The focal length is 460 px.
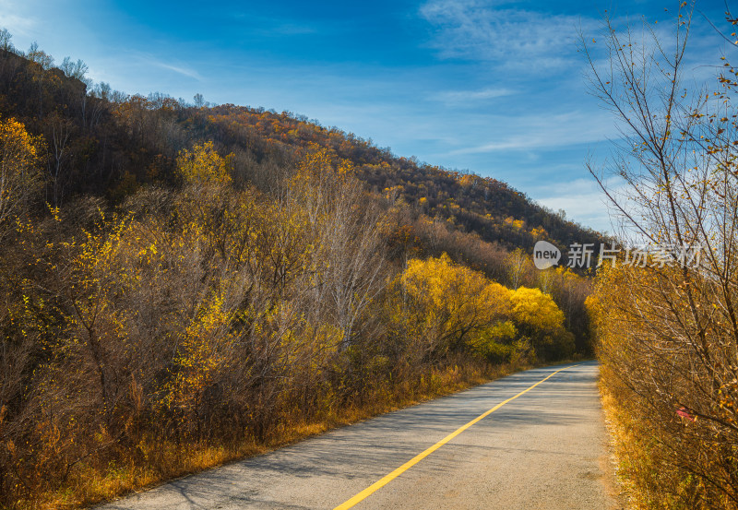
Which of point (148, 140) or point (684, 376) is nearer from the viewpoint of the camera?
point (684, 376)

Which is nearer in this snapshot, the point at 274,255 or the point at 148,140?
the point at 274,255

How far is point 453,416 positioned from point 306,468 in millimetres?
5931

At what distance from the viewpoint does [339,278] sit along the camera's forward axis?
1539 centimetres

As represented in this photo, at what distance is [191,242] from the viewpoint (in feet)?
34.2

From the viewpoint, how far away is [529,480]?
5906mm

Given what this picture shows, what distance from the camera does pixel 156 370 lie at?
8008mm

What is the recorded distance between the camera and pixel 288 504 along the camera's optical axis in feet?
16.0

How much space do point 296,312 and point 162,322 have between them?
2988 millimetres

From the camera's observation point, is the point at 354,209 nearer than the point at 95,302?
No

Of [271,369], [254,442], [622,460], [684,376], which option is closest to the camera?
[684,376]

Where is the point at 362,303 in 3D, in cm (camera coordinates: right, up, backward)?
(-25, -174, -1641)

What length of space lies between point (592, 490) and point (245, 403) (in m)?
5.79

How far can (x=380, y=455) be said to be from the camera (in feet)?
23.7

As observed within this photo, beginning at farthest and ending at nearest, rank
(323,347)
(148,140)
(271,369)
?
(148,140)
(323,347)
(271,369)

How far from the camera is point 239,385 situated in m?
8.60

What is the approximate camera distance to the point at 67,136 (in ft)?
141

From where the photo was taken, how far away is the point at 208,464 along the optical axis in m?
6.46

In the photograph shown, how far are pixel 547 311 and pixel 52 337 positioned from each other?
42.1 meters

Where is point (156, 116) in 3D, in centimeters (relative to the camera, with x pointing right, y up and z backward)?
(-2694, 1753, -5831)

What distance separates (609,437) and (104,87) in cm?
7187

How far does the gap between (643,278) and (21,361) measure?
37.5ft

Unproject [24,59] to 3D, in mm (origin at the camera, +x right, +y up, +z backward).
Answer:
(-39064, 22173, -52188)
